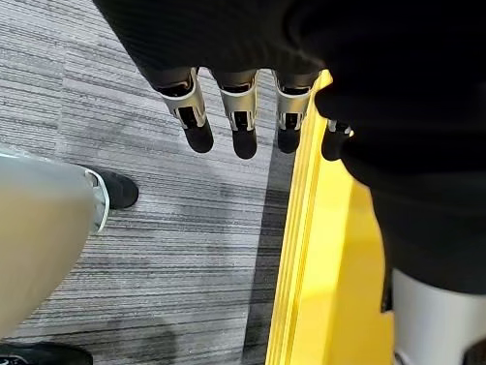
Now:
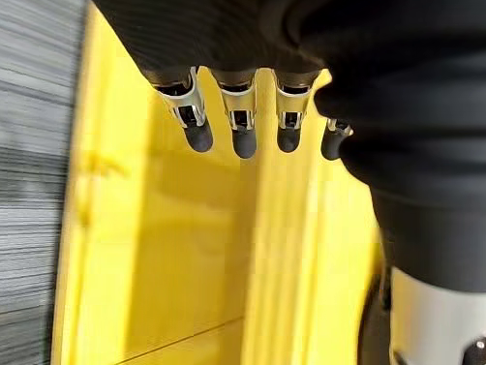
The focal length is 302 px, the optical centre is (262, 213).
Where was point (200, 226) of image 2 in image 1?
hidden
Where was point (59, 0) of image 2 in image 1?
hidden
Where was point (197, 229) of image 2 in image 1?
hidden
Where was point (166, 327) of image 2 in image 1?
out of view
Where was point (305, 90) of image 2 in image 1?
on the gripper
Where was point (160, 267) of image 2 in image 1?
[357, 305]
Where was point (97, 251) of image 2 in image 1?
[311, 285]
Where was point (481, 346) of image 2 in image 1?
on the gripper
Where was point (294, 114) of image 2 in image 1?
on the gripper
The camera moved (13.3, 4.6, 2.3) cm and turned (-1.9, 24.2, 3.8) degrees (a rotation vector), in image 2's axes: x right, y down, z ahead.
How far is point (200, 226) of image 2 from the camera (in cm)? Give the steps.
Match in image 1: hidden, so can't triangulate
Depth by eye ~ 64.4 cm
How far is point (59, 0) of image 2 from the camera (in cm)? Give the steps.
Match in image 1: hidden, so can't triangulate
Depth by eye ~ 60.9 cm
